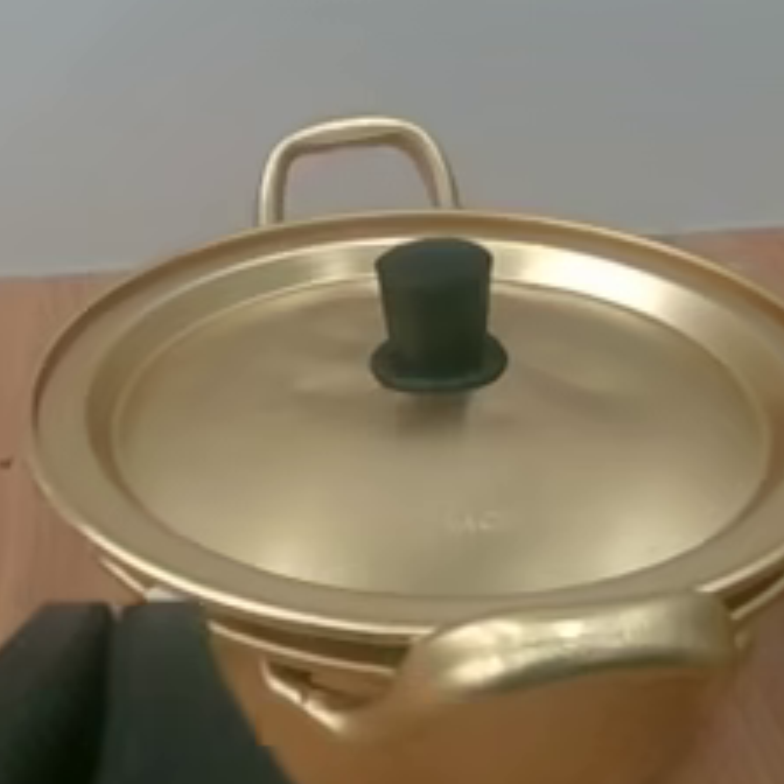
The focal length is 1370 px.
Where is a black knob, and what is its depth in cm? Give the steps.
Pixel: (439, 351)
Edge pixels: (439, 239), (439, 390)
Apparent span = 390 - 239 = 151 px
True span ≈ 3.1 cm
Depth = focal length × true span / apparent span = 1370 × 3.1 / 151 = 28.1 cm
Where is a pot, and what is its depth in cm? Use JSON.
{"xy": [484, 477], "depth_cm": 25.9}
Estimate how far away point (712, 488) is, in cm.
26.1
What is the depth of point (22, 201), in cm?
48.2
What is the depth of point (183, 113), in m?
0.470
